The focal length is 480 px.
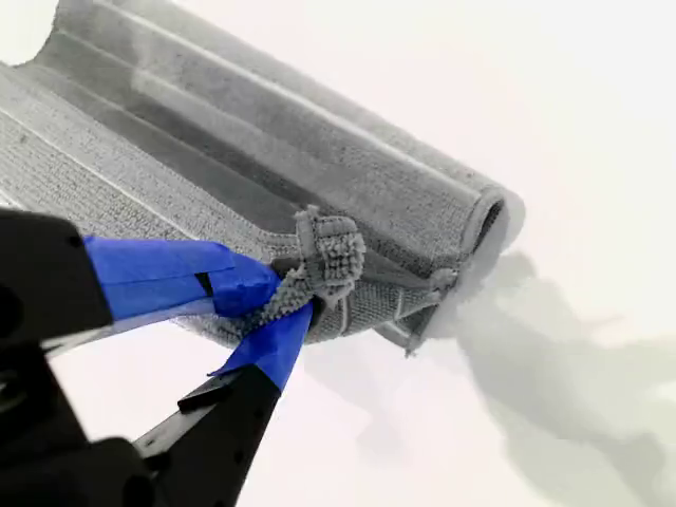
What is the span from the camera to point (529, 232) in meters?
0.195

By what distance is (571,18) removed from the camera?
17.2 centimetres

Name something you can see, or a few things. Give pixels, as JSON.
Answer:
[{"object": "towel", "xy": [265, 148]}]

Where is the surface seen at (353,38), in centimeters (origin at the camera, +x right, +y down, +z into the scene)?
(0.5, -9.5, 21.3)

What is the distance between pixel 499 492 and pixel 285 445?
10.8 centimetres

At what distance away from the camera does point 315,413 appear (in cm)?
24.0

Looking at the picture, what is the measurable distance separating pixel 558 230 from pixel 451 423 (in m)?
0.094

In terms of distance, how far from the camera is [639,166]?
171mm

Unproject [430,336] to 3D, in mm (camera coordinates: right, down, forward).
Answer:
(39, 37, 212)

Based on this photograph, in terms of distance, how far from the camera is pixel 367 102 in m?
0.213

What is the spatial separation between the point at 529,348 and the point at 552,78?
10.5 cm

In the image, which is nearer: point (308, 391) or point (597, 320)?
point (597, 320)

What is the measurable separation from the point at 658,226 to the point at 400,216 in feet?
0.300

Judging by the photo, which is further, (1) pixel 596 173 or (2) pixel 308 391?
(2) pixel 308 391

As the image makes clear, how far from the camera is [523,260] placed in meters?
0.198

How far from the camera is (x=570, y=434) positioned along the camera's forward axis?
0.621 ft

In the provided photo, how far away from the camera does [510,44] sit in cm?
18.5
